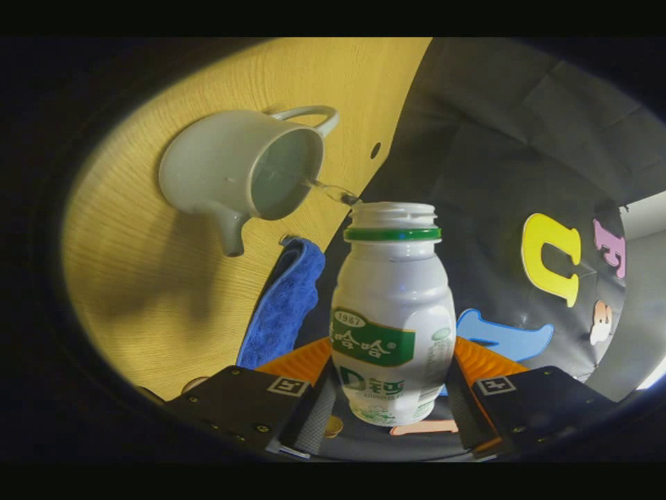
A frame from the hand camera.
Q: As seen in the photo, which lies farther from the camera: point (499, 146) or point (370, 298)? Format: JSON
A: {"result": "point (499, 146)"}
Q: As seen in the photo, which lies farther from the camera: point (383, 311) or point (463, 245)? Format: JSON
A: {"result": "point (463, 245)"}
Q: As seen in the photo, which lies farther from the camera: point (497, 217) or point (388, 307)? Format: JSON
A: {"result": "point (497, 217)"}
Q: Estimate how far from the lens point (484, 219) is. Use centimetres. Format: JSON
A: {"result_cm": 44.6}
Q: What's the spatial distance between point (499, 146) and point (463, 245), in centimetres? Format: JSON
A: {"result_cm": 40.3}
